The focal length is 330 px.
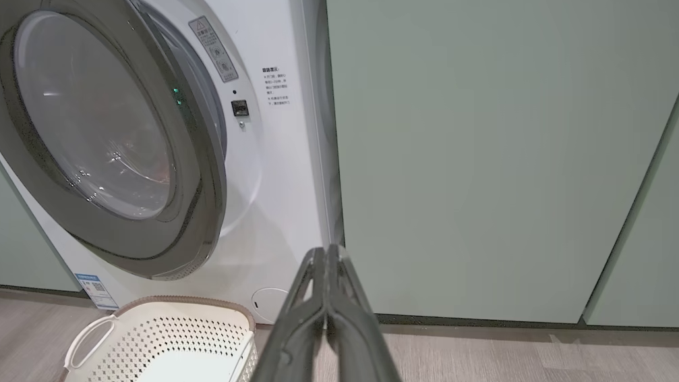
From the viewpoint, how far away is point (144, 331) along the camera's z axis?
62.0 centimetres

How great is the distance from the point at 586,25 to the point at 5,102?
0.79 meters

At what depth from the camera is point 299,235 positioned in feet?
1.80

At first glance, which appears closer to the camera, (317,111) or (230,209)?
(317,111)

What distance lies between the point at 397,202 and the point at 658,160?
0.34 metres

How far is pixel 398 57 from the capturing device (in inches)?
15.79

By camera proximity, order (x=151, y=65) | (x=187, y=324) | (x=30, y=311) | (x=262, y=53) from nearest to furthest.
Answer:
1. (x=151, y=65)
2. (x=262, y=53)
3. (x=187, y=324)
4. (x=30, y=311)

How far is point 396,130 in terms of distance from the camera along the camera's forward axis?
445mm

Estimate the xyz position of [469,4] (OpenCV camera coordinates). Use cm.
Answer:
(14.2, -20.3, 36.9)

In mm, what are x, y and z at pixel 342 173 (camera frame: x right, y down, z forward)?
(4, -24, 485)

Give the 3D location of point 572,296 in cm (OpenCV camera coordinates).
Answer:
(39.0, 17.7, 55.6)

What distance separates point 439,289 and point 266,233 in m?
0.32

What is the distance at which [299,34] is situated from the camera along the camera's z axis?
0.40 meters

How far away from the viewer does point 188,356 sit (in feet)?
2.11

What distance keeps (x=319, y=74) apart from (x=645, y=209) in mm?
488

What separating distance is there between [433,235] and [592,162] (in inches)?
9.00

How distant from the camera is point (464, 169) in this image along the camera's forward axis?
46.3 cm

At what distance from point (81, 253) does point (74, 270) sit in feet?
0.25

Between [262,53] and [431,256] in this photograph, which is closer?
[262,53]

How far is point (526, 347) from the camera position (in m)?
0.64

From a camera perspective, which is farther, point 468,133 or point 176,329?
point 176,329

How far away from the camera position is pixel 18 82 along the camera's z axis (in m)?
0.46

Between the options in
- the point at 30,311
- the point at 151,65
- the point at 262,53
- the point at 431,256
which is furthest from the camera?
the point at 30,311
